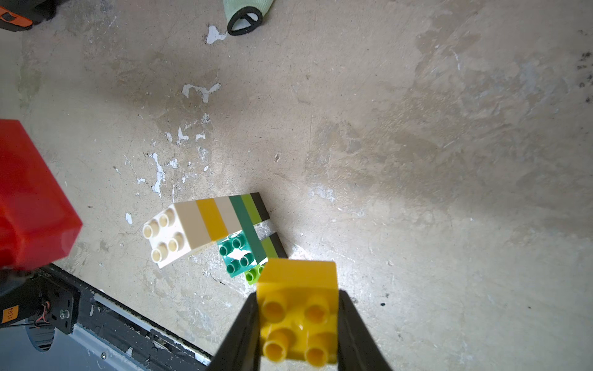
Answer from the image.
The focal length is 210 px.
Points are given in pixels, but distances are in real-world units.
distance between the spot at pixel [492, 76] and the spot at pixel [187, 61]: 13 inches
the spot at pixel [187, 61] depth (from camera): 11 inches
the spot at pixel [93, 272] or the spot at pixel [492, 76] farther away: the spot at pixel [93, 272]
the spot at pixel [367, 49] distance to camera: 8 inches
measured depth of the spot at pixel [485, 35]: 7 inches
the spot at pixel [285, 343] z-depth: 3 inches
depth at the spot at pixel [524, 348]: 7 inches
